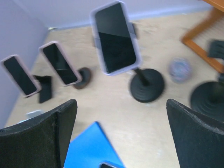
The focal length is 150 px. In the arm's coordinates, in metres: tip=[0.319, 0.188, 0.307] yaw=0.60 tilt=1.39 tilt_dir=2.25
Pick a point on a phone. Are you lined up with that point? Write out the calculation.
Phone: pixel (115, 37)
Spot straight below the gripper: (167, 140)
Gap right in the picture: about -0.045 m
Gap up in the picture: about 0.168 m
Picture right, in the arm's axes = (cos(yaw), sin(yaw)) = (cos(0.60), sin(0.60)) = (0.825, 0.565)
Picture up, in the arm's axes = (-sin(yaw), cos(yaw)) = (-0.565, 0.825)
Move = gap right * picture right + gap up * picture up = -0.045 * (0.825, 0.565) + 0.168 * (-0.565, 0.825) = (-0.132, 0.113) m
New position = tip + move = (0.319, 0.188) + (-0.132, 0.113) = (0.187, 0.301) m
Distance to move = sqrt((-0.132)^2 + 0.113^2) = 0.174 m
Lined up (within 0.02 m)? 0.174 >= 0.02, so no
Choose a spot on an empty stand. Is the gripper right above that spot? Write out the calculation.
Empty stand: pixel (214, 98)
Spot straight below the gripper: (167, 140)
Gap right in the picture: about 0.126 m
Gap up in the picture: about 0.081 m
Picture right, in the arm's axes = (cos(yaw), sin(yaw)) = (cos(0.60), sin(0.60)) = (0.825, 0.565)
Picture up, in the arm's axes = (-sin(yaw), cos(yaw)) = (-0.565, 0.825)
Move = gap right * picture right + gap up * picture up = 0.126 * (0.825, 0.565) + 0.081 * (-0.565, 0.825) = (0.058, 0.138) m
New position = tip + move = (0.319, 0.188) + (0.058, 0.138) = (0.377, 0.326) m
Distance to move = sqrt(0.058^2 + 0.138^2) = 0.150 m
Lined up (within 0.02 m)? 0.150 >= 0.02, so no
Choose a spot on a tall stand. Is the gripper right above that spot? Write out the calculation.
Tall stand: pixel (146, 85)
Spot straight below the gripper: (167, 140)
Gap right in the picture: about -0.039 m
Gap up in the picture: about 0.157 m
Picture right, in the arm's axes = (cos(yaw), sin(yaw)) = (cos(0.60), sin(0.60)) = (0.825, 0.565)
Picture up, in the arm's axes = (-sin(yaw), cos(yaw)) = (-0.565, 0.825)
Move = gap right * picture right + gap up * picture up = -0.039 * (0.825, 0.565) + 0.157 * (-0.565, 0.825) = (-0.121, 0.107) m
New position = tip + move = (0.319, 0.188) + (-0.121, 0.107) = (0.198, 0.295) m
Distance to move = sqrt((-0.121)^2 + 0.107^2) = 0.162 m
Lined up (within 0.02 m)? 0.162 >= 0.02, so no
